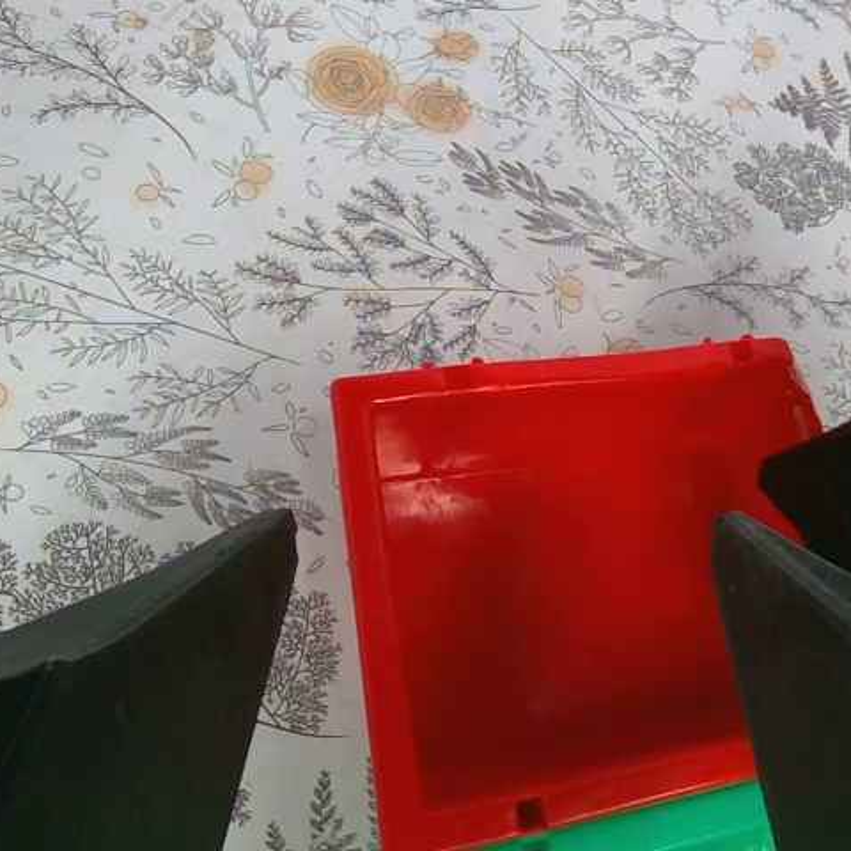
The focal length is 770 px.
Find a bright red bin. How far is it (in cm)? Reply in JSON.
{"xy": [546, 474], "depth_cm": 28.1}
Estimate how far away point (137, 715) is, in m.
0.088
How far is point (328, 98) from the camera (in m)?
0.333
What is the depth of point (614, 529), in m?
0.284
